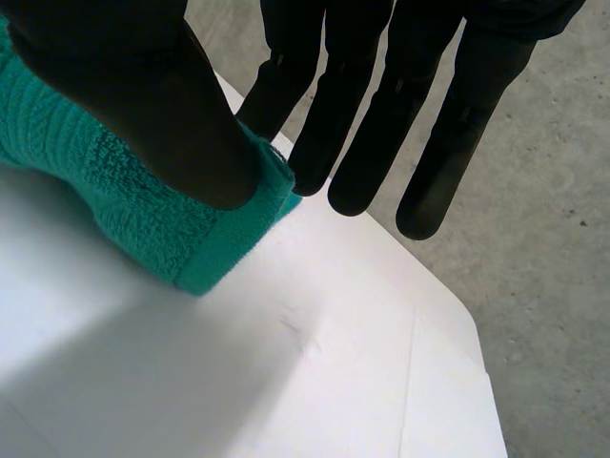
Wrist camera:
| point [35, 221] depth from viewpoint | 19.2 cm |
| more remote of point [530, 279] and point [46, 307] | point [530, 279] |
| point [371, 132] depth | 13.3 cm |
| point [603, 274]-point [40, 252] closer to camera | point [40, 252] |
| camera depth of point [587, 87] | 49.6 cm |
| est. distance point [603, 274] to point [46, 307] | 68.0 cm |
